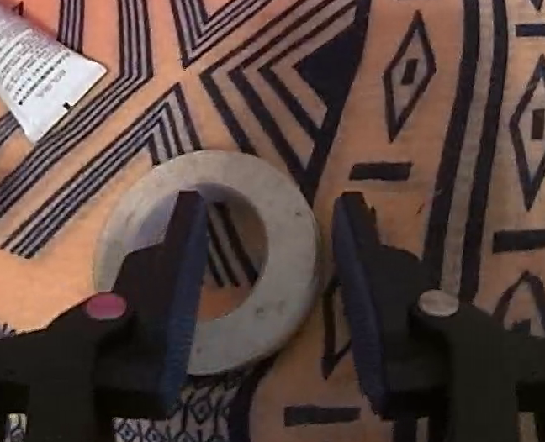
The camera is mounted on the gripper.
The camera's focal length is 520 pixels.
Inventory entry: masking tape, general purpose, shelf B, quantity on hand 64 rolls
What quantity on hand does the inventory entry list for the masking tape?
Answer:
64 rolls
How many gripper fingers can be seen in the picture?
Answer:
There are two gripper fingers.
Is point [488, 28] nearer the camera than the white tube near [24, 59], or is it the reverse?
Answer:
point [488, 28]
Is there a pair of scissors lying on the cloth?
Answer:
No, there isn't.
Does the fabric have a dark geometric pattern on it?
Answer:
Yes, it does.
